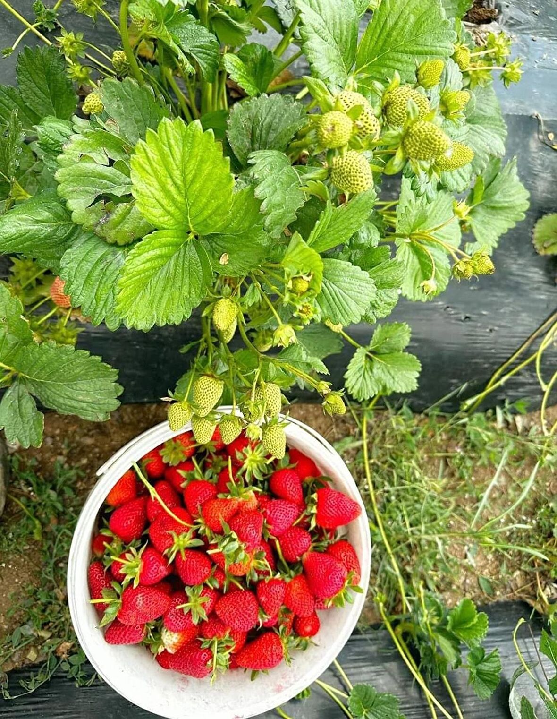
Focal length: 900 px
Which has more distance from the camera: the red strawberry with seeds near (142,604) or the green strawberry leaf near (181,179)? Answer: The red strawberry with seeds is the farther one.
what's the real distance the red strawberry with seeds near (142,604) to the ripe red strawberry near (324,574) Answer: About 15.2 centimeters.
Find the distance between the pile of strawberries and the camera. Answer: Somewhere near 74.6 centimeters.
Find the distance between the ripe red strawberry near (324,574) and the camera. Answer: Maybe 75.6 centimeters.
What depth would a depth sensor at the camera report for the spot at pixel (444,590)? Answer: 94.9 centimeters.
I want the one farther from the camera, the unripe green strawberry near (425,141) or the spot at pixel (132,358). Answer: The spot at pixel (132,358) is further away.
